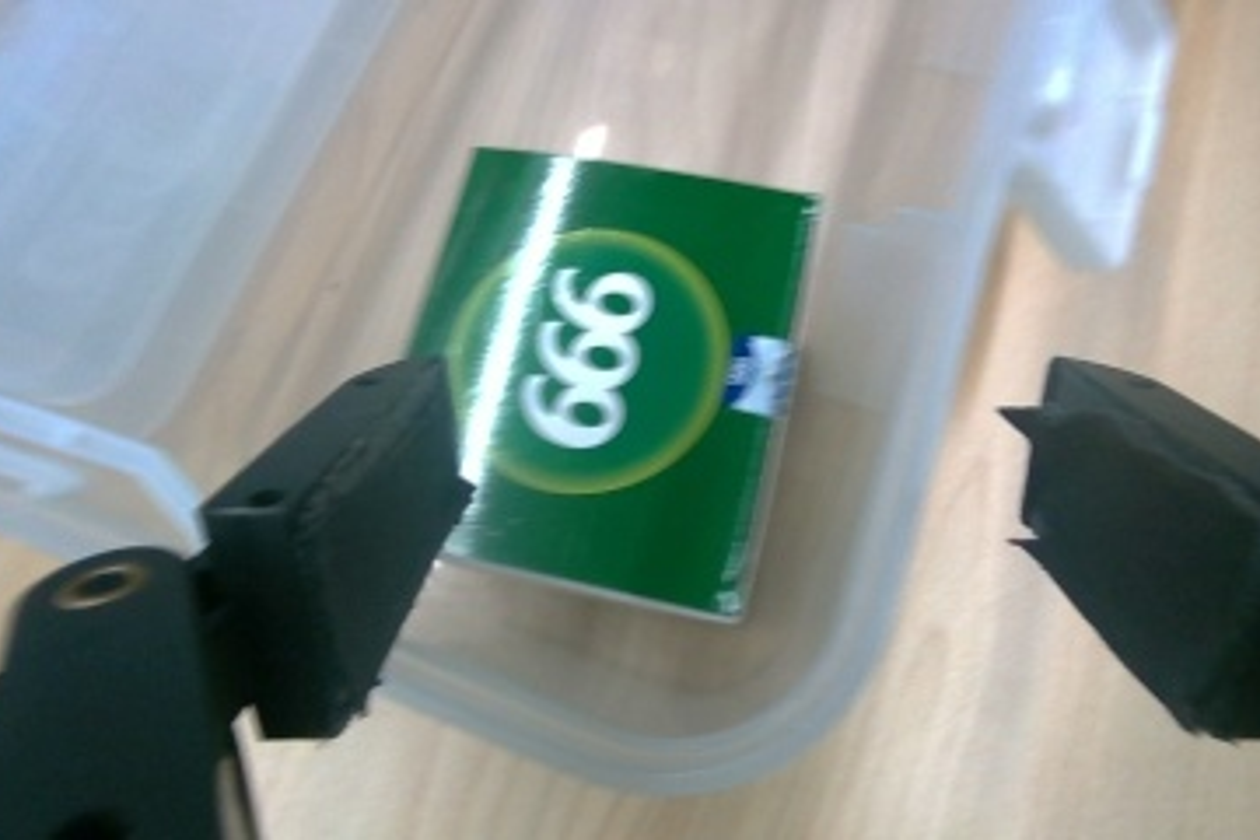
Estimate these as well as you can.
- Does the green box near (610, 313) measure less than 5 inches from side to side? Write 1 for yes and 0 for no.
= 1
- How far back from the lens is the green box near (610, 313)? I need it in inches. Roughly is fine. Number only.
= 6
